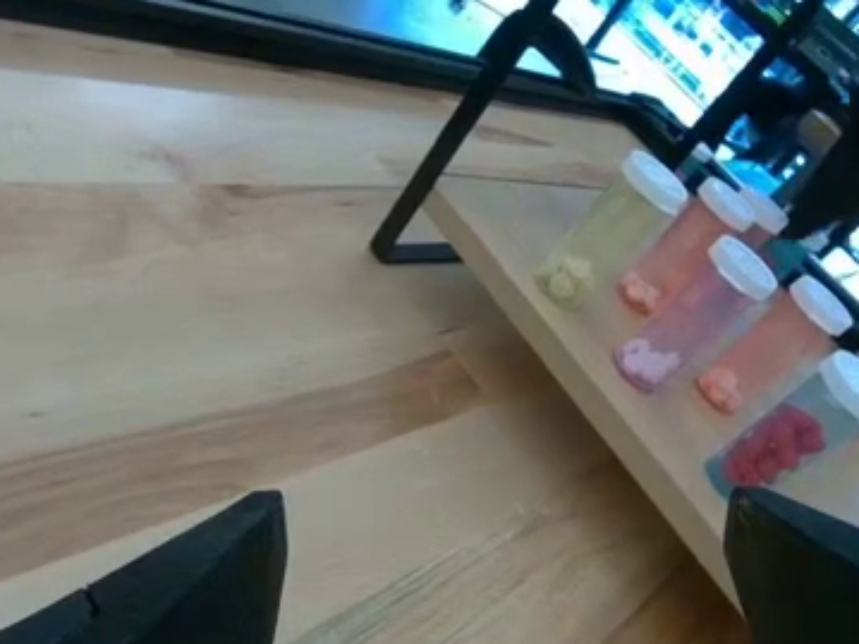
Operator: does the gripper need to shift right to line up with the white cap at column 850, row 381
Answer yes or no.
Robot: yes
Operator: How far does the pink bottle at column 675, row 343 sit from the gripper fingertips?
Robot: The pink bottle at column 675, row 343 lies roughly 20.5 centimeters from the fingertips.
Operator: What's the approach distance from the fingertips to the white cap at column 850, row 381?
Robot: Along where the gripper points, the separation between its tips and the white cap at column 850, row 381 is 14.3 centimeters.
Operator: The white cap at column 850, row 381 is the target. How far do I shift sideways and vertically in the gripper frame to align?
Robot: Aligning the claw with the white cap at column 850, row 381 in the gripper's frame takes 12.5 centimeters to the right and 2.8 centimeters down.
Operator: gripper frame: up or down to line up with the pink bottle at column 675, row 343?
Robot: In the end effector's frame, the vertical direction toward the pink bottle at column 675, row 343 is down.
